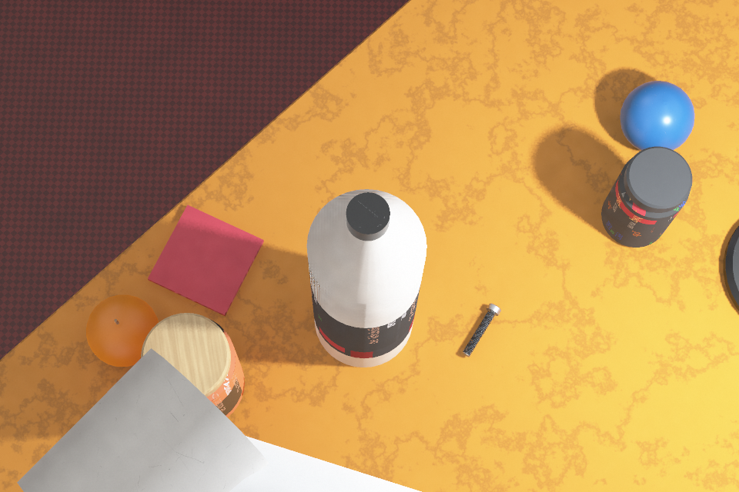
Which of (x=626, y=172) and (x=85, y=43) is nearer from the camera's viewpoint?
(x=626, y=172)

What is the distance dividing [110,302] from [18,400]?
0.126m

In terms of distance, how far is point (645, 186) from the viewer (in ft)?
3.770

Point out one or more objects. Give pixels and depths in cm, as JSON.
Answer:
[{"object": "bolt", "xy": [481, 328], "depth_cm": 122.0}, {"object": "jar", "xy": [647, 197], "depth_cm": 114.6}]

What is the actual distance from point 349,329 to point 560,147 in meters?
0.318

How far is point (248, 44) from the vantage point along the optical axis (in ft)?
7.594

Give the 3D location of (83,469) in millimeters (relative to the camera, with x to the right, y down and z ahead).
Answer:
(-141, 111, 680)

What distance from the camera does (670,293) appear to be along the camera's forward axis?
124.2cm

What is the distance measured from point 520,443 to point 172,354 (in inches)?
12.64

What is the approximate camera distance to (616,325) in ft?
4.043

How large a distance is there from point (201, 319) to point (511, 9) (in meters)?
0.451

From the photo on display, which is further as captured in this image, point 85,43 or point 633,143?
point 85,43

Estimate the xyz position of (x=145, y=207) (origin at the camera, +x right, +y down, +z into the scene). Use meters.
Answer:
(-0.364, -0.062, 2.230)

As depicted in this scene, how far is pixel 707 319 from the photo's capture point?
1.235 meters

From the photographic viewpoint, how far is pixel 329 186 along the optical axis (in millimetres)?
1266

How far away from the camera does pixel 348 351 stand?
1.164m

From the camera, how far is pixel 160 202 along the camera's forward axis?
2233mm

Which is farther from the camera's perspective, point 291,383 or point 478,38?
point 478,38
